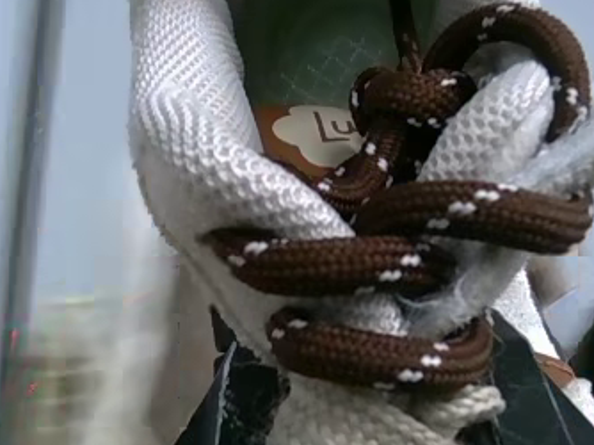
Of the surface at column 239, row 114 and the surface at column 25, row 242, which sits deeper in the scene? Reply in plain English.
Answer: I think the surface at column 25, row 242.
depth from camera for the surface at column 545, row 387
Use meters. Reply in plain English.
Answer: Around 0.067 metres.
Depth of the surface at column 479, row 166 from the viewer? Use meters. Reply in plain English.
Answer: It's 0.063 metres away.
What's the z-distance of the surface at column 166, row 127 from the camera? Use meters. Reply in plain English.
Answer: The camera is 0.064 metres from the surface at column 166, row 127.
What's the z-distance of the surface at column 214, row 84 from the camera? Use meters. Reply in plain English.
Answer: 0.072 metres from the camera.
Does the white shoe located at column 189, row 125 lie beyond 0.1 metres of the camera? Reply YES or NO.
Answer: NO
If I'm looking through this camera, how far away is the surface at column 473, row 399? Use meters. Reply in plain English.
Answer: 0.062 metres from the camera.
